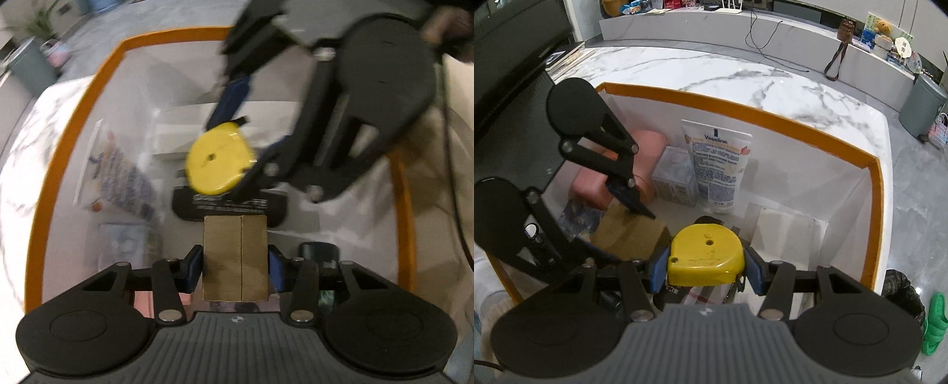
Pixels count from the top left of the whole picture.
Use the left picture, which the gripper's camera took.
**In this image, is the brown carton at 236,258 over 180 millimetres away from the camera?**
no

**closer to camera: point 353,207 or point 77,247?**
point 77,247

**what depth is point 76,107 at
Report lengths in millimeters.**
123 millimetres

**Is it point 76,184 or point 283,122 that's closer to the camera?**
point 76,184

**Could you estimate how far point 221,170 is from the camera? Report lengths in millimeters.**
144 millimetres

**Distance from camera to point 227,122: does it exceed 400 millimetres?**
no

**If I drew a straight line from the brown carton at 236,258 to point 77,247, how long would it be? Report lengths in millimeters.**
115 millimetres

